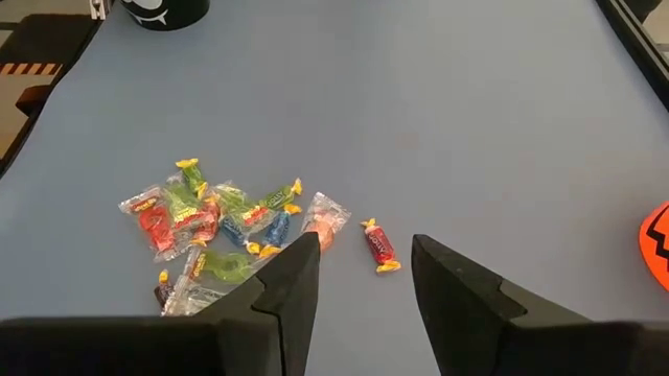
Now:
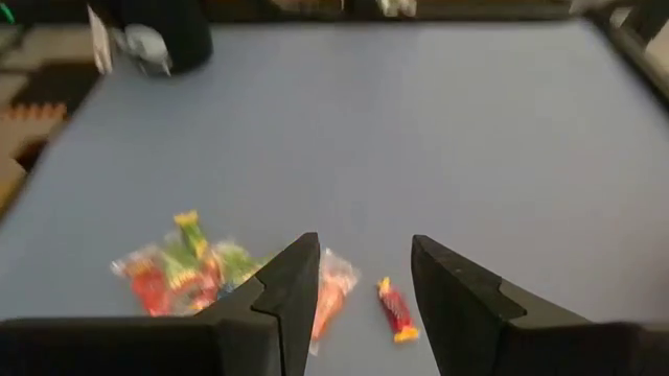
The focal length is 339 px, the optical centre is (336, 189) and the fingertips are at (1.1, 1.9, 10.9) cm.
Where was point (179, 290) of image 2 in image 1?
[182, 225]
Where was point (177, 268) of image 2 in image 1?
[180, 206]
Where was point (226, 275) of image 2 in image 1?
[225, 212]
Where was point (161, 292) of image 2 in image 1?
[165, 227]
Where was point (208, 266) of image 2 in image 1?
[208, 205]
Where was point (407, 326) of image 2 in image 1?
[389, 260]
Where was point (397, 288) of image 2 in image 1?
[382, 227]
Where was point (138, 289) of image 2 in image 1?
[144, 224]
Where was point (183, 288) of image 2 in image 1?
[186, 223]
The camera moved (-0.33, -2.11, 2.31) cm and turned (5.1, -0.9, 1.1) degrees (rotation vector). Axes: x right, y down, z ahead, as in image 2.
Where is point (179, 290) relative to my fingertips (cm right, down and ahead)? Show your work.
Match in image 1: (182, 225)
Lens distortion: small
With the camera's turn undone = (182, 225) rotated by (-5.1, 0.9, -1.1) degrees = (187, 258)
Parallax in y = 258 − 290 = -32 px
Pixels from centre = 258 − 189 = 69 px
Depth = (focal length × move down − pixels from centre × move ahead) / parallax = (339 × (-2.11) − 69 × 2.31) / (-32) = (-715.29 − 159.39) / (-32) = -874.68 / (-32) = 27.3 cm
Right of the camera ≈ -12.8 cm
Down from the camera ≈ 8.2 cm
From the fingertips = (right, down, depth) − fingertips = (-12.8, 8.2, 27.3) − (1.1, 1.9, 10.9) = (-13.9, 6.3, 16.4) cm
Would closing now pinch that exact spot? no
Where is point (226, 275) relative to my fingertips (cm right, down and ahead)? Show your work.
Match in image 1: (225, 212)
Lens distortion: small
With the camera's turn undone = (225, 212) rotated by (-5.1, 0.9, -1.1) degrees = (231, 244)
Parallax in y = 244 − 275 = -31 px
Pixels from centre = 244 − 189 = 55 px
Depth = (focal length × move down − pixels from centre × move ahead) / parallax = (339 × (-2.11) − 55 × 2.31) / (-31) = (-715.29 − 127.05) / (-31) = -842.34 / (-31) = 27.2 cm
Right of the camera = (x − centre x) × depth / focal length = (226 − 336) × 27.2 / 339 = -8.8 cm
Down from the camera = (y − centre y) × depth / focal length = (275 − 189) × 27.2 / 339 = 6.9 cm
From the fingertips = (right, down, depth) − fingertips = (-8.8, 6.9, 27.2) − (1.1, 1.9, 10.9) = (-9.9, 5.0, 16.3) cm
Would closing now pinch that exact spot? no
